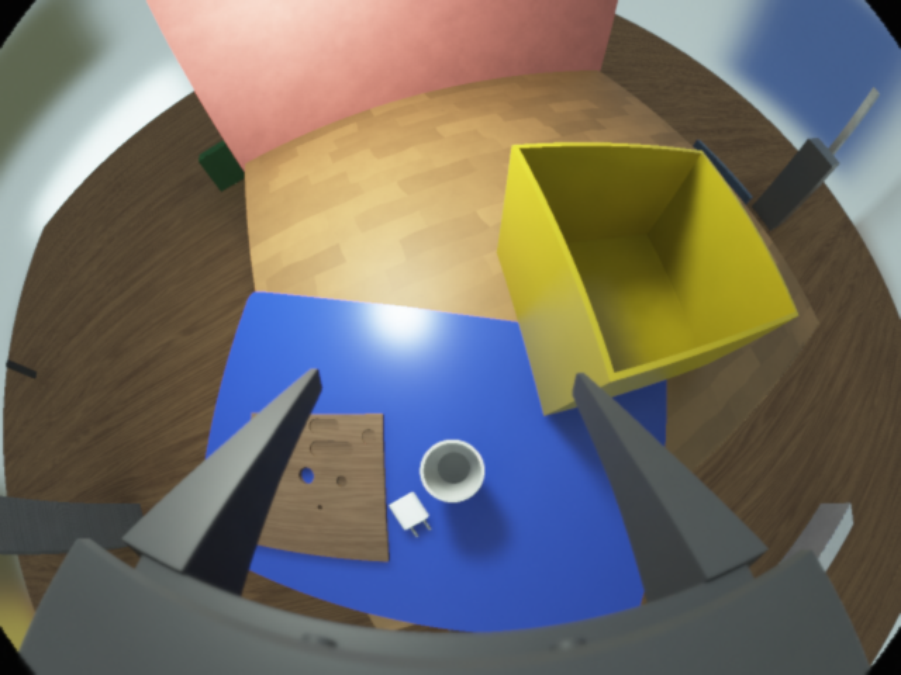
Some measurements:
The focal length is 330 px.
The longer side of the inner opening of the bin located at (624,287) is 281 mm.
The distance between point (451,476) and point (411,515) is 70 mm.
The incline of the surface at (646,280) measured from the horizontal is 0°.
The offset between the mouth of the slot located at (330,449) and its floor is 5 mm.
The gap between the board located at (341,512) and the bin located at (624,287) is 205 mm.
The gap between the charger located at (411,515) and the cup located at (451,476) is 34 mm.
